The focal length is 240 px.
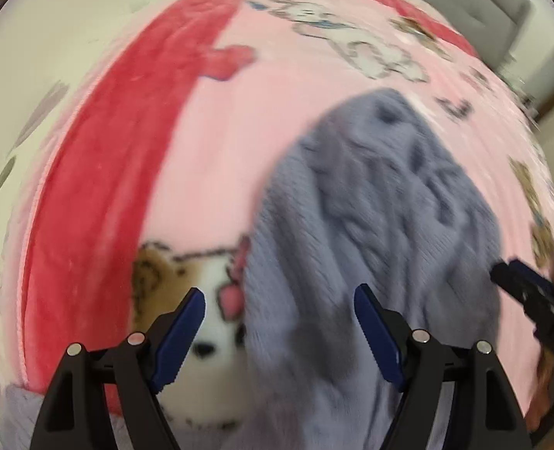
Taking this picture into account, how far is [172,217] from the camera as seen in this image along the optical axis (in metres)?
0.13

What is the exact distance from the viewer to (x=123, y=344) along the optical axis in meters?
0.06

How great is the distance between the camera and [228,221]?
0.457 feet

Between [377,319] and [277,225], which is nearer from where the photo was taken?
[377,319]

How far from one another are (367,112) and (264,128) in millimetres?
75

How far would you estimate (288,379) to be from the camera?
0.10 meters

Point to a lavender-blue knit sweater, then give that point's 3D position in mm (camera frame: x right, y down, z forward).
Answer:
[362, 218], at (46, -4, 123)

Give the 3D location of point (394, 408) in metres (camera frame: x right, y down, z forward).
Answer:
(0.072, 0.112, 0.101)

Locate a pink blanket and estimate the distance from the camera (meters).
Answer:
(215, 133), 0.160 meters

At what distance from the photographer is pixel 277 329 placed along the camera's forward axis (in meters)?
0.11

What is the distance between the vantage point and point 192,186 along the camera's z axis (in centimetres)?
14.3

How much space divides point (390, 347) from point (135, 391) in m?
0.08

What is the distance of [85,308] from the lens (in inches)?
4.06

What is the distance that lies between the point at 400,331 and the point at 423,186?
0.11 m

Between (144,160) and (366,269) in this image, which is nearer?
(366,269)

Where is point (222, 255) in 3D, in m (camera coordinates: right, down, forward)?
(-0.031, 0.017, 0.131)

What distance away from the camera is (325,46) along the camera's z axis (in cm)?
23.6

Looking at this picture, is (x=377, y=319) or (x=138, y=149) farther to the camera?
(x=138, y=149)

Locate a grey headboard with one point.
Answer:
[489, 5]

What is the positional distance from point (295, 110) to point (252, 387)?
7.80 inches
